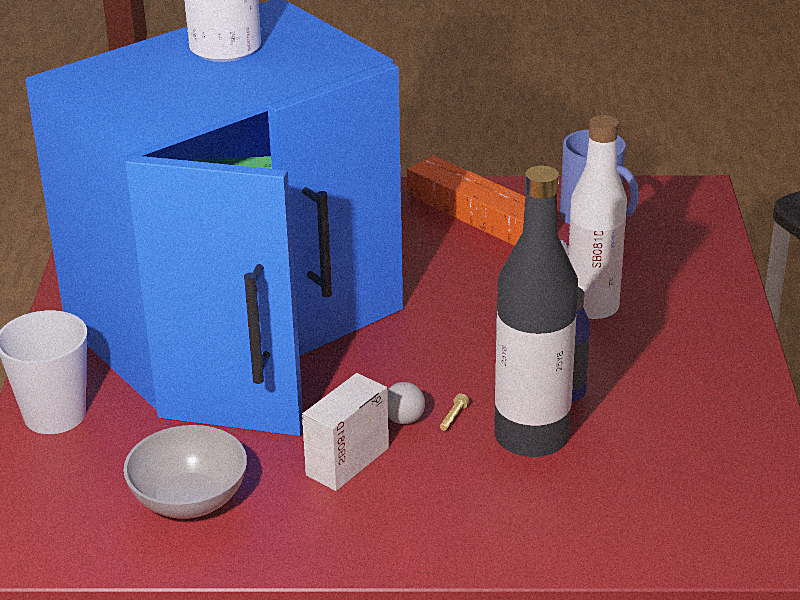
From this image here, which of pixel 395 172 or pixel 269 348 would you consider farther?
pixel 395 172

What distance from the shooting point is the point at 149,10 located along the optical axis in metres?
4.359

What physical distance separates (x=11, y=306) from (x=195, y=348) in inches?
66.91

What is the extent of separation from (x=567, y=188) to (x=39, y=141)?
637mm

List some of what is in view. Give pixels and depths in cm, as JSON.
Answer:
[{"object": "bottle", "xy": [536, 329], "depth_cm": 151.0}, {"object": "ball", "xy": [405, 402], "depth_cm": 161.6}]

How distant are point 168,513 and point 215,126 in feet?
1.215

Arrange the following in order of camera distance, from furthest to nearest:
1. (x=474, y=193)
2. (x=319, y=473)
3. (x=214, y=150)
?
(x=474, y=193), (x=214, y=150), (x=319, y=473)

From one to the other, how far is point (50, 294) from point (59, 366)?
28.3 cm

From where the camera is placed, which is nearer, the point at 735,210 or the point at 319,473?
the point at 319,473

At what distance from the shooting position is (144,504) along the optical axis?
1505 millimetres

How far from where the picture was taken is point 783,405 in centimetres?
165.9

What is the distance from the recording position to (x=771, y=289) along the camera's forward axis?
2656 millimetres

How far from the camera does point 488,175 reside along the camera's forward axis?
359.3 cm

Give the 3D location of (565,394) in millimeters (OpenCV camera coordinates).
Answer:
(161, 92, 1570)

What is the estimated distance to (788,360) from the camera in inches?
118.30

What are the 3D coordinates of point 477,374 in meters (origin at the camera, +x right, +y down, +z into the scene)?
(0.082, 0.079, 1.711)

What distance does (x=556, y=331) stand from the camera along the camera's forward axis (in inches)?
59.67

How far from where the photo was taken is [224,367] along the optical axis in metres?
1.597
